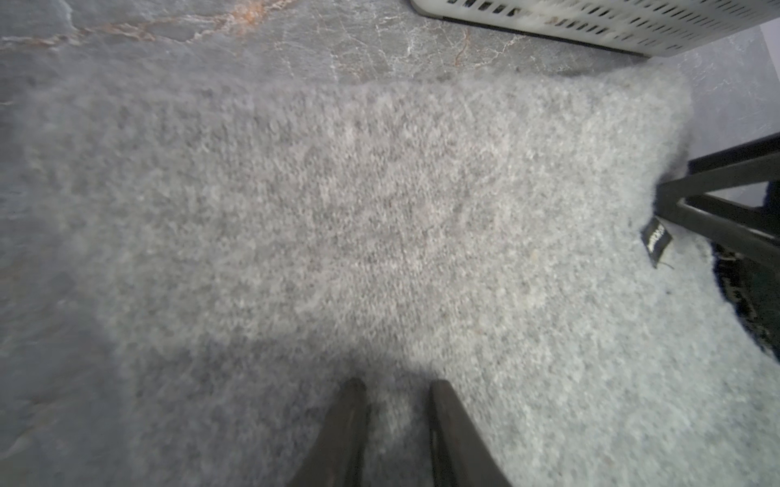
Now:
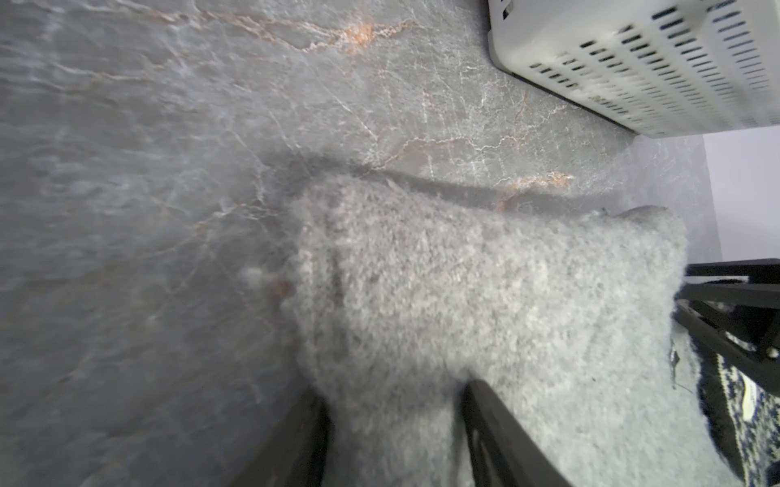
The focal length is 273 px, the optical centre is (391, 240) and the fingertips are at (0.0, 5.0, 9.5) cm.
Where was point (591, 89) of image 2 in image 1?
[540, 10]
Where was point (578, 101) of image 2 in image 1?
[537, 31]
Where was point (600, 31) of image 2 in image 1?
out of view
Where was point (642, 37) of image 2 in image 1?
out of view
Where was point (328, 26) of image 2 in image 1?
[212, 13]
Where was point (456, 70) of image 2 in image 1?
[371, 24]
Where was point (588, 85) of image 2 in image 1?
[532, 6]
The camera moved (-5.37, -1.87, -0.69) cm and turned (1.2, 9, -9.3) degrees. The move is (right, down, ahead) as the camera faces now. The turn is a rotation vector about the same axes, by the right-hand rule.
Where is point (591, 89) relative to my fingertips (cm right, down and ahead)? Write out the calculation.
Match in image 1: (540, 10)
Lens distortion: small
Without the rotation = (540, 10) rotated by (-1.2, -9, 9.3) degrees = (517, 58)
Shift in x = 517 - 591 = -74 px
Pixels from centre = 517 - 391 = 126 px
Depth = (focal length × move right - pixels from centre × move ahead) / shift = (273 × (-5.37) - 126 × (-0.69)) / (-74) = (-1466.01 - (-86.94)) / (-74) = -1379.07 / (-74) = 18.6 cm
Right of the camera ≈ 13.7 cm
Down from the camera ≈ -9.6 cm
From the fingertips = (right, down, depth) - fingertips = (13.7, -9.6, 18.6) - (0.0, 5.0, 9.5) = (13.7, -14.6, 9.1) cm
If I closed now, would that point be between the fingertips? no
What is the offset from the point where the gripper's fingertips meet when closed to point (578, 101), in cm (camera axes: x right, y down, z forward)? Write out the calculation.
Match in image 1: (537, 31)
Lens distortion: small
Without the rotation = (537, 31) rotated by (-1.2, -9, 9.3) degrees = (512, 75)
Shift in x = 512 - 578 = -66 px
Pixels from centre = 512 - 391 = 121 px
Depth = (focal length × move right - pixels from centre × move ahead) / shift = (273 × (-5.37) - 121 × (-0.69)) / (-66) = (-1466.01 - (-83.49)) / (-66) = -1382.52 / (-66) = 20.9 cm
Right of the camera ≈ 14.4 cm
Down from the camera ≈ -9.9 cm
From the fingertips = (right, down, depth) - fingertips = (14.4, -9.9, 20.9) - (0.0, 5.0, 9.5) = (14.4, -14.9, 11.4) cm
If I closed now, would that point be between the fingertips? no
